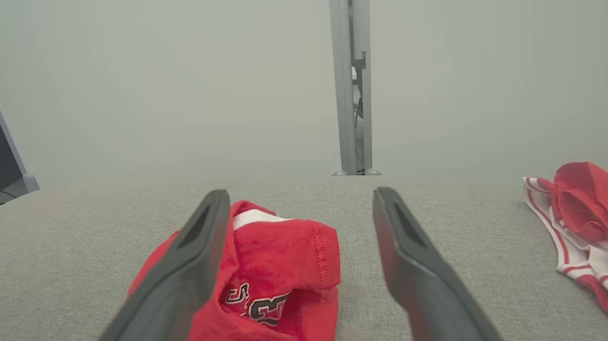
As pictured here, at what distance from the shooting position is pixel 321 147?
0.80 meters

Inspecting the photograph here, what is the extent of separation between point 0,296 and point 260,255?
275 millimetres

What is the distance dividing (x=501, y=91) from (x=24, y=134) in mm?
1208

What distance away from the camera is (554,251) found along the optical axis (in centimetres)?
30.1

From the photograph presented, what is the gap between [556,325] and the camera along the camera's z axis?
23.3 centimetres

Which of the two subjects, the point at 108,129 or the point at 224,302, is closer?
the point at 224,302

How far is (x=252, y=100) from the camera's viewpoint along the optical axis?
0.79 meters

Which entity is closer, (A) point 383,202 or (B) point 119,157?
(A) point 383,202

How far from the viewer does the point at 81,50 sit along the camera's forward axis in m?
0.83

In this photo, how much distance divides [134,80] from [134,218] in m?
0.53

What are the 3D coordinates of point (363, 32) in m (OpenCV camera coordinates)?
(0.115, -0.267, 0.692)

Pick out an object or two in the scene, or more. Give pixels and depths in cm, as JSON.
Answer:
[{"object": "garment", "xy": [275, 290], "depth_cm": 22.0}]

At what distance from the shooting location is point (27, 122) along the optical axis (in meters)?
0.96

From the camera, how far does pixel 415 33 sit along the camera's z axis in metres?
0.67

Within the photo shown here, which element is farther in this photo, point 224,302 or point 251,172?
point 251,172

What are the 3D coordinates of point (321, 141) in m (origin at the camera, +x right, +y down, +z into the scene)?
(0.039, -0.065, 0.797)

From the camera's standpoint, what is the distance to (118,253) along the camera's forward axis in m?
0.35

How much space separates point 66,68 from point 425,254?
3.383ft
